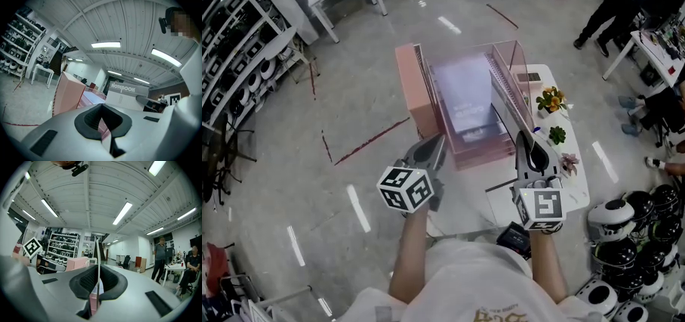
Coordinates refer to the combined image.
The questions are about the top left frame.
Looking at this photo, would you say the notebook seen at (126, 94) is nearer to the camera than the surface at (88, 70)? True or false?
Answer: true
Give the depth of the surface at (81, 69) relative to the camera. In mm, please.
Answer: 4213 mm
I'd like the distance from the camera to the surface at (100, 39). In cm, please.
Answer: 168.4 cm
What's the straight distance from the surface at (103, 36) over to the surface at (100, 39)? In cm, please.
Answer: 20.7 cm
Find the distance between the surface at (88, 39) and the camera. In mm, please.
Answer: 1887 mm
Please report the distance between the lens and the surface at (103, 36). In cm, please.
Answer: 151.6 cm
